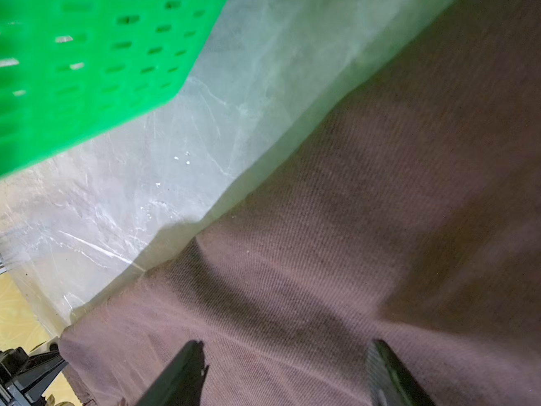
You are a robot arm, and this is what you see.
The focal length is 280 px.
Operator: In the gripper frame, how far must I translate up or down so I'm aligned with the green perforated basket seen at (1,55) in mm?
Robot: Estimate: 87 mm up.
Operator: Please report the distance between the fingertips and the cloth seen at (432,205). Use mm.
Robot: That's about 68 mm.
Operator: Does aligning the hand with the green perforated basket seen at (1,55) involve moving right? True or false?
Robot: False
